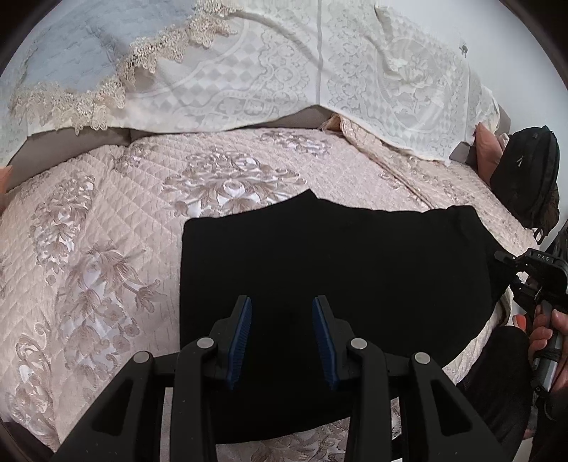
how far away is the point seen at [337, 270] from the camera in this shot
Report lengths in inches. 7.8 inches
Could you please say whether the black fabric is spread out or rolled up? Mostly spread out.
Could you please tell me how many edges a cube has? A cube has twelve edges.
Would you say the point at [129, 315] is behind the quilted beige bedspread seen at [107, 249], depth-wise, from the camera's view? Nope
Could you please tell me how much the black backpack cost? I'm sorry, but the photo can't show what the backpack cost.
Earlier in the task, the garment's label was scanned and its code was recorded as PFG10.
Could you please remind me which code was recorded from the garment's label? It was PFG10.
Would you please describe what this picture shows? A large piece of black fabric lies on a patterned, quilted beige cover, with lace-trimmed white fabric behind it, a black backpack at the right, and dark gripper fingers in the foreground.
